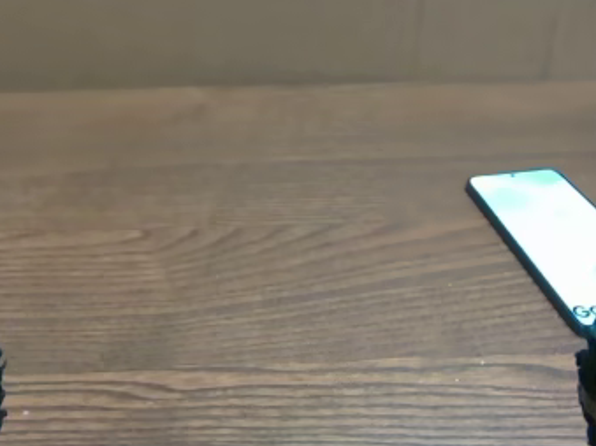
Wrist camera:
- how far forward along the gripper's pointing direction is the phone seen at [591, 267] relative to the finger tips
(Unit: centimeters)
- 21.1 cm ahead.
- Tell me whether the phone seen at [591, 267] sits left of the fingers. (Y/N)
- N
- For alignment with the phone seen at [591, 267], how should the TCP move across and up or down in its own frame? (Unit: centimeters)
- The gripper should go 19.5 cm right and 14.3 cm down.
